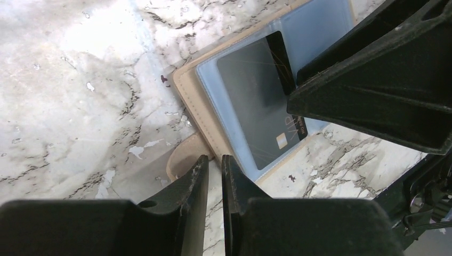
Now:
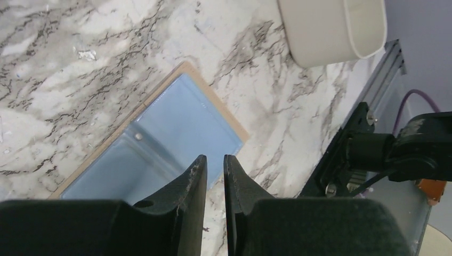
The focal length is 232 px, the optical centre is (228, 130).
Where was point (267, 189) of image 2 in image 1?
[357, 167]
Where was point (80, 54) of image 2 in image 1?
out of view
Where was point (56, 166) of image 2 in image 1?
[194, 34]
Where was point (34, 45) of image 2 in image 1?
out of view
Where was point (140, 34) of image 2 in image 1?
out of view
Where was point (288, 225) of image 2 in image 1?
on the gripper
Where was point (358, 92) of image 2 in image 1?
out of view
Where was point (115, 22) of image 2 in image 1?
out of view
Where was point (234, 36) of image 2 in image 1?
out of view
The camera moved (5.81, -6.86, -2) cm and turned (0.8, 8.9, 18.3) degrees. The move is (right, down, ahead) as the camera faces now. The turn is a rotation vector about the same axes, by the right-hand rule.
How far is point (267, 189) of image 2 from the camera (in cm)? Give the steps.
Match in image 1: (357, 167)
Lens distortion: small
Without the rotation = (357, 167) rotated by (-0.8, -8.9, -18.3) degrees = (319, 134)
Shift in y = 134 − 189 = -55 px
Pixels from centre = 134 − 130 = 4 px
Depth = (focal length × move down − pixels from centre × move ahead) ÷ shift = (232 × (-6.86) − 4 × (-2)) ÷ (-55) = (-1591.52 − (-8)) ÷ (-55) = -1583.52 ÷ (-55) = 28.8 cm
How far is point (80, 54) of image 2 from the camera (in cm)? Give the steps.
Match in image 1: out of view, so can't triangulate
Estimated depth ≈ 16.2 cm
